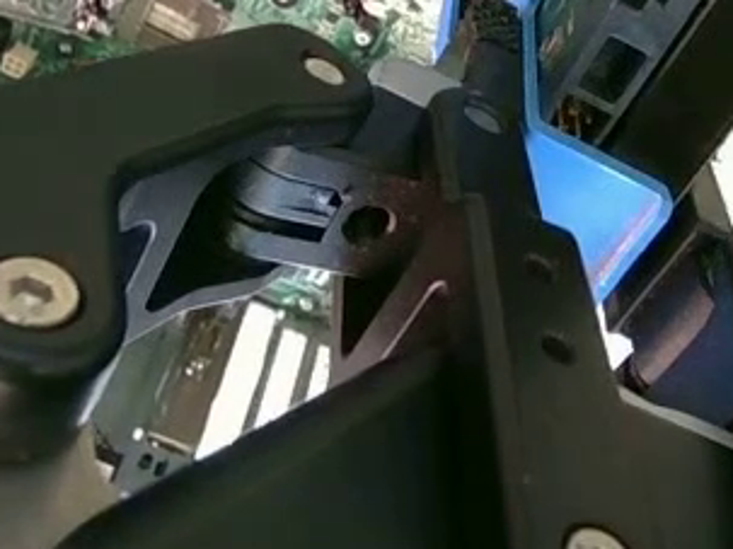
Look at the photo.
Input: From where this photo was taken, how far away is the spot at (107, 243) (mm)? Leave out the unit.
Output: 76
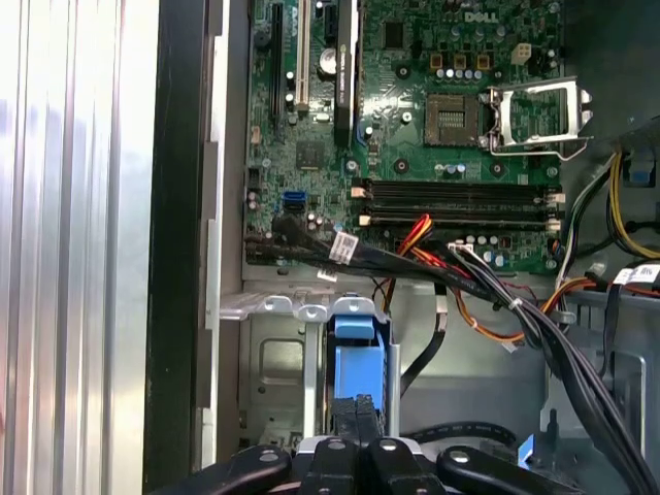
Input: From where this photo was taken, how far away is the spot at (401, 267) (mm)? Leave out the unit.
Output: 248
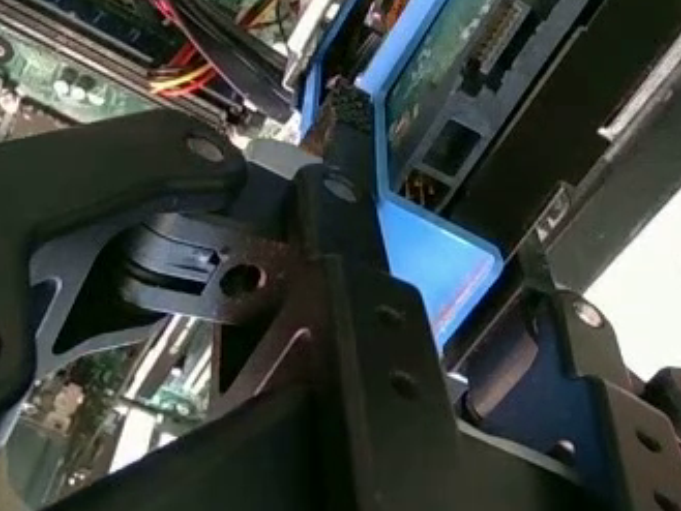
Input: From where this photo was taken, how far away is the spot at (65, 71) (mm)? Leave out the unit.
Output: 363
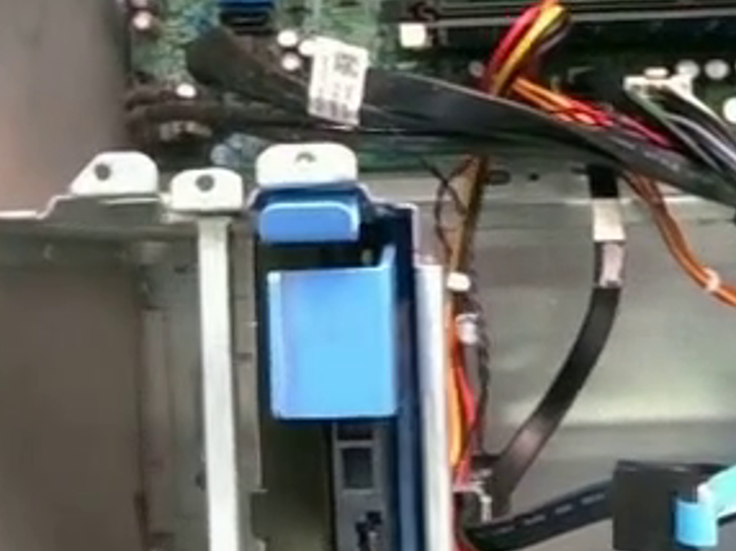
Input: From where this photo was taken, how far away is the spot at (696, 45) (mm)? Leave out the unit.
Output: 305
